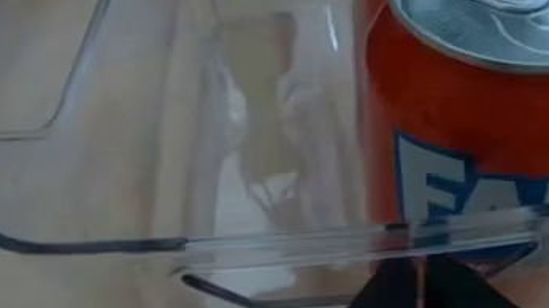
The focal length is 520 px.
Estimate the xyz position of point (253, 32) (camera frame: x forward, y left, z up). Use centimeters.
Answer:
(33.4, 1.2, 7.6)

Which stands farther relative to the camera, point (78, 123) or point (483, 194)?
point (78, 123)

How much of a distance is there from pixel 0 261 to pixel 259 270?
115mm

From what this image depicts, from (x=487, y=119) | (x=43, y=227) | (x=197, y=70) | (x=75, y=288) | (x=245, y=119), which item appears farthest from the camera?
(x=197, y=70)

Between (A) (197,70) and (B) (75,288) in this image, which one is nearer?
(B) (75,288)

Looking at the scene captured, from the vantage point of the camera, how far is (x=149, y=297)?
21.6 cm

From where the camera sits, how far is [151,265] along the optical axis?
227mm

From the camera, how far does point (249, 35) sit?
13.08 inches

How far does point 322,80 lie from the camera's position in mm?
293

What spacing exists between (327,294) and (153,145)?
0.415 feet

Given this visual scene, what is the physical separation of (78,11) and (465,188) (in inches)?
13.08

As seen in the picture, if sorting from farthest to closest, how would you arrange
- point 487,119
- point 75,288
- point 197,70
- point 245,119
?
1. point 197,70
2. point 245,119
3. point 75,288
4. point 487,119

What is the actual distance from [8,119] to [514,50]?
0.931 ft

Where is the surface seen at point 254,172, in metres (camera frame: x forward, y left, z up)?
(0.254, 0.009, -0.009)

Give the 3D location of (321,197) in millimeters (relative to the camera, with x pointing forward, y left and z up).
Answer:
(237, -22, -20)

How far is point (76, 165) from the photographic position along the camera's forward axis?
275 millimetres

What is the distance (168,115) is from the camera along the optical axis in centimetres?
29.2

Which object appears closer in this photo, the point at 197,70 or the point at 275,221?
the point at 275,221

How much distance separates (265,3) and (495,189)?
27.0 centimetres

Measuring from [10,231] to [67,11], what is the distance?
7.27 inches

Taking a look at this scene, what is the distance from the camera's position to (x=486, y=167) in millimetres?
112

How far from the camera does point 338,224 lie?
22.5cm

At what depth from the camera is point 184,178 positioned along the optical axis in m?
0.258
